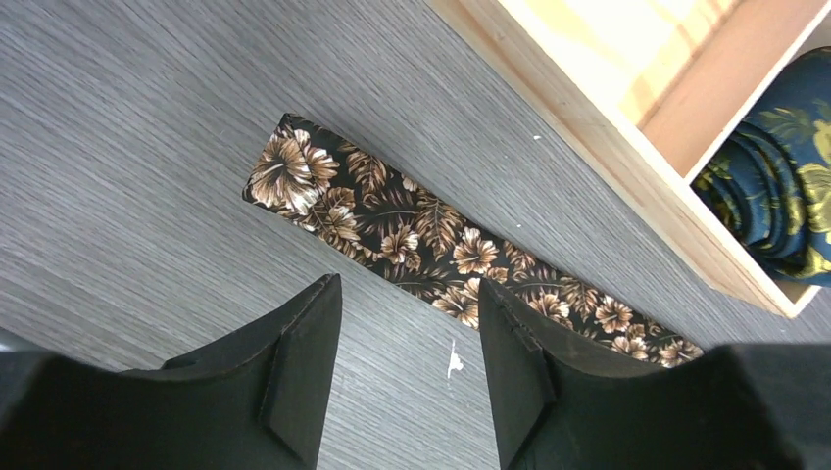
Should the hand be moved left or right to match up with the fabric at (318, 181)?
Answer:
Left.
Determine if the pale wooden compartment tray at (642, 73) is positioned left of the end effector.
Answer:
Nope.
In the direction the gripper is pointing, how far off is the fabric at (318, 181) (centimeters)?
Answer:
Approx. 5.3 cm.
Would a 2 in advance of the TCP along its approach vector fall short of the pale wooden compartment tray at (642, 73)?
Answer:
Yep.
